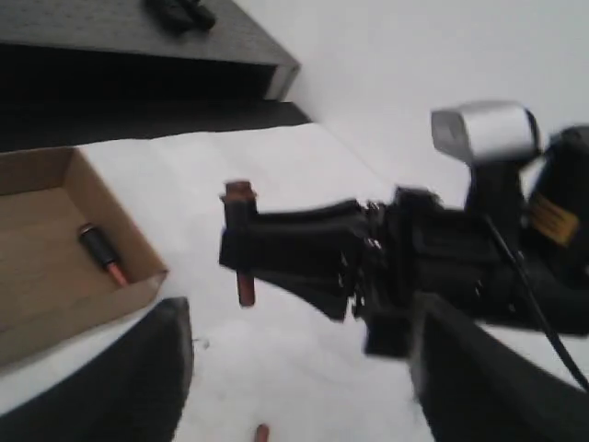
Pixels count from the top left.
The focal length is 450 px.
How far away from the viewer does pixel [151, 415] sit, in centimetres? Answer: Roughly 9 centimetres.
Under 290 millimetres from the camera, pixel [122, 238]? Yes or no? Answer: No.
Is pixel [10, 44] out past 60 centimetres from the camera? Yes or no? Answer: No.
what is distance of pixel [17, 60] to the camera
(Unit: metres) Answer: Roughly 0.47 metres.
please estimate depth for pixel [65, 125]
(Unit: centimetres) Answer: Roughly 49 centimetres.
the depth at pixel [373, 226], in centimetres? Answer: Roughly 24 centimetres.
